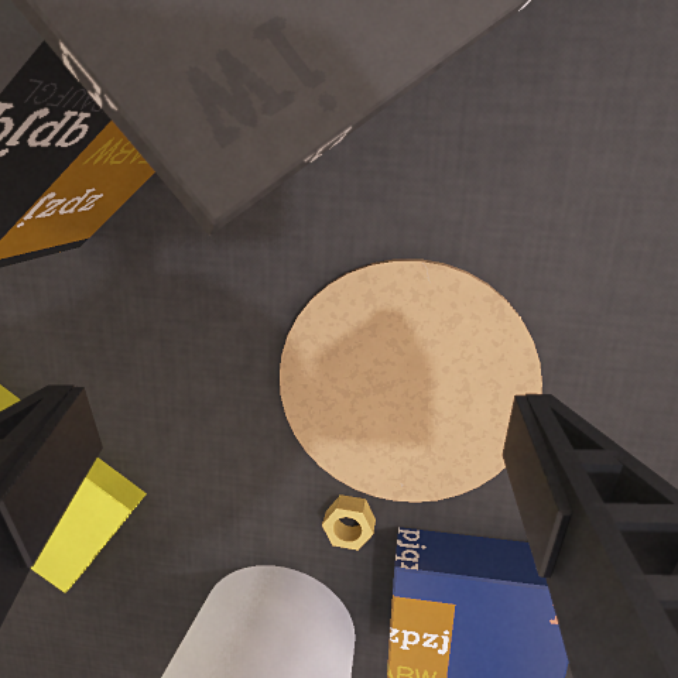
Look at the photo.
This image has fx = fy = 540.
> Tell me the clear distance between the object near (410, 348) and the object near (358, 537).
about 0.005 m
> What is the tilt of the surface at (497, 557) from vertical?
about 0 deg
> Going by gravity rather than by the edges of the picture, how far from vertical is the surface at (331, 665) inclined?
about 2 deg
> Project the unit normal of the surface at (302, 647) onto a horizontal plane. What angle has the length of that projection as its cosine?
about 2 deg
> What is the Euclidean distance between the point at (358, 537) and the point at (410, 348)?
about 0.073 m
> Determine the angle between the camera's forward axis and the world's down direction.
about 21 deg
